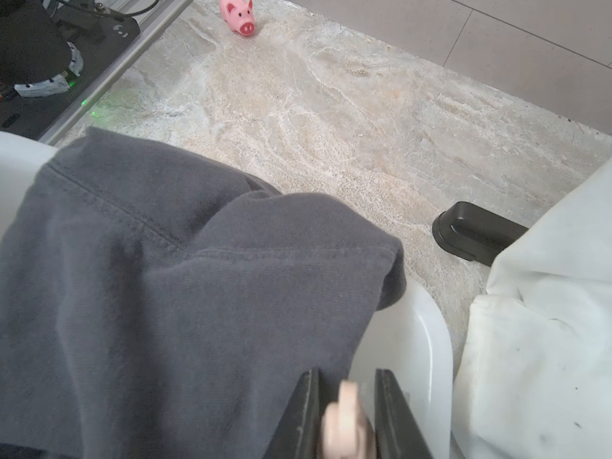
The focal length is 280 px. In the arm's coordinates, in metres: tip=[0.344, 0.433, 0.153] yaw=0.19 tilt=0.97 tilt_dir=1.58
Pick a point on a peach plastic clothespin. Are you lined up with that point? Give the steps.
Peach plastic clothespin: at (347, 422)
Going straight down, the gripper lands at: (348, 384)
Gap right in the picture ≈ -0.006 m
Gap up in the picture ≈ -0.007 m
Picture right, in the arm's axes = (cos(yaw), sin(yaw)) = (cos(0.19), sin(0.19)) = (0.982, 0.189)
Picture up, in the arm's axes = (-sin(yaw), cos(yaw)) = (-0.189, 0.982)
Move = gap right · picture right + gap up · picture up = -0.006 · (0.982, 0.189) + (-0.007) · (-0.189, 0.982) = (-0.005, -0.008) m
Goal = tip + move = (0.344, 0.433) + (-0.005, -0.008) = (0.339, 0.425) m
Distance to move = √((-0.005)² + (-0.008)²) = 0.009 m
Lined up (within 0.02 m)? 0.009 < 0.02, so yes
